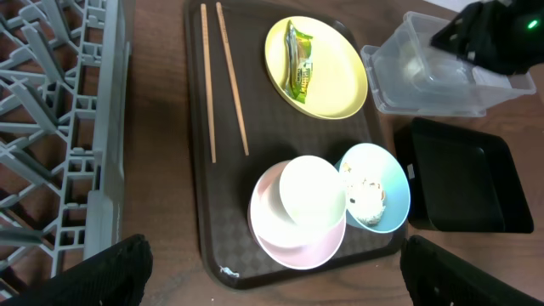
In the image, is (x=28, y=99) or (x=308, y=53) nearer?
(x=28, y=99)

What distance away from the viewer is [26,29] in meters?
0.213

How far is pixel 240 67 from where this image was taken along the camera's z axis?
0.390 metres

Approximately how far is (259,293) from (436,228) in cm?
28.3

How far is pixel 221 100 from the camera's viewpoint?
361 millimetres

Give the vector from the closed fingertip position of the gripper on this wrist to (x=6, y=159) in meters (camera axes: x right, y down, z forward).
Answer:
(-0.180, -0.030, 0.090)

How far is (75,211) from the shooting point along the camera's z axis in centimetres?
25.4

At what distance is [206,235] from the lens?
0.303 meters

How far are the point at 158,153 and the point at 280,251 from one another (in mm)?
174

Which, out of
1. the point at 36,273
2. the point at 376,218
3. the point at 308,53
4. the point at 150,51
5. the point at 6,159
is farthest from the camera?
the point at 308,53

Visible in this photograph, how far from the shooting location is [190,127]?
1.105 feet

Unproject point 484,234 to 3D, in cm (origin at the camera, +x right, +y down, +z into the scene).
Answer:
(38.3, 14.7, 49.9)

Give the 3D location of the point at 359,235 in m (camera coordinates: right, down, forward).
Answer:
(0.119, 0.115, 0.387)

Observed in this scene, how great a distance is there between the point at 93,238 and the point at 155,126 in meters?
0.166

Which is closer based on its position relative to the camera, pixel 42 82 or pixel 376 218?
pixel 42 82

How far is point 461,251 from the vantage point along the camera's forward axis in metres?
0.461

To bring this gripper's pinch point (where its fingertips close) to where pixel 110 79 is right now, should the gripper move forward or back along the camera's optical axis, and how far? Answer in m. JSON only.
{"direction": "forward", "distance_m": 0.124}

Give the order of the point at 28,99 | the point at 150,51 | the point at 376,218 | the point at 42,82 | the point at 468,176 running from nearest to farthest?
the point at 28,99 → the point at 42,82 → the point at 150,51 → the point at 376,218 → the point at 468,176

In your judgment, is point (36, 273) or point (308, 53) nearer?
point (36, 273)

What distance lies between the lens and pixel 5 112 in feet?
0.847

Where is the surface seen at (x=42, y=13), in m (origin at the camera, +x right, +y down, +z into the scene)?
(-0.249, -0.151, 0.292)

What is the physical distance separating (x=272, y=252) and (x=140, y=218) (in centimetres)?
14.1

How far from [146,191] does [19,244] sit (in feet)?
0.349

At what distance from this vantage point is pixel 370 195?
0.398 m

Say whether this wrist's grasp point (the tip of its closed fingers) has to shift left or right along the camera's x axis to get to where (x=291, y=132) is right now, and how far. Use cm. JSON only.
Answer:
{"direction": "right", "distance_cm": 2.4}

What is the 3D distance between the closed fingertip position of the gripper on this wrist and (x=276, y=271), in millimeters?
250

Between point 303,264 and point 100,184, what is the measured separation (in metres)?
0.208
